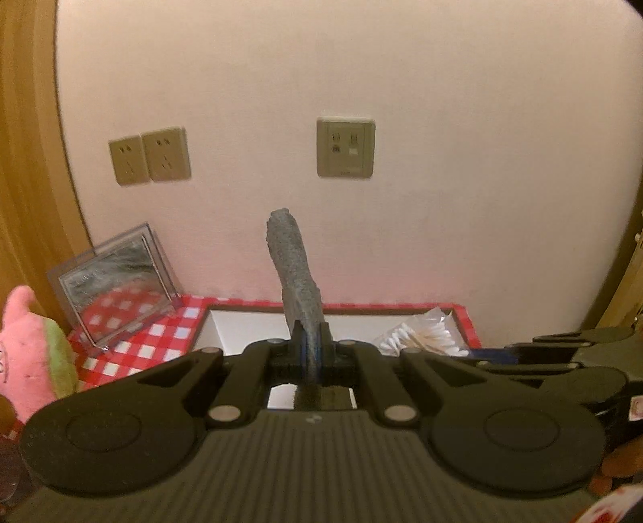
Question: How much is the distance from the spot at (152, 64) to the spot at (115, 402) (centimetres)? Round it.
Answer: 50 centimetres

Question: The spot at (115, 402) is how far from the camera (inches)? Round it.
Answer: 2 inches

